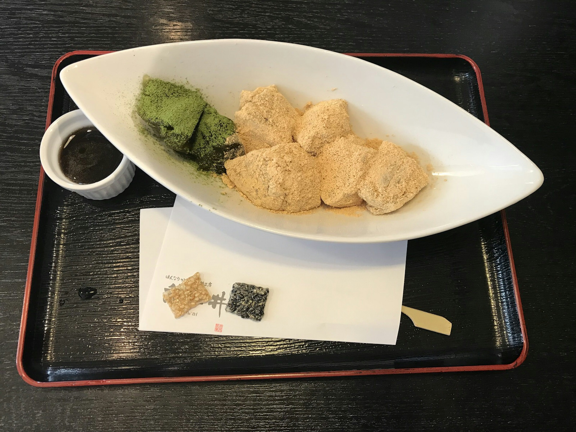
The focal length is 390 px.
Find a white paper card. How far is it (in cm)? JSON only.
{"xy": [290, 277], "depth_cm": 28.2}
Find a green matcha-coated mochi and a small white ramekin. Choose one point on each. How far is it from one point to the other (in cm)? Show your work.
Green matcha-coated mochi: at (170, 111), depth ≈ 25.2 cm
Small white ramekin: at (56, 170), depth ≈ 26.6 cm
Offset across the image ≈ 9.1 cm
Depth offset = 26.6 − 25.2 = 1.4 cm
Total distance = √(offset across the image² + depth offset²) = √(9.1² + 1.4²) = 9.2 cm
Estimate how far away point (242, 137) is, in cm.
28.2
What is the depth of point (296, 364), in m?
0.273
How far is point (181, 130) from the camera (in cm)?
25.3
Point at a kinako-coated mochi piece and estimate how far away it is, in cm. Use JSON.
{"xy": [277, 178], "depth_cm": 25.6}
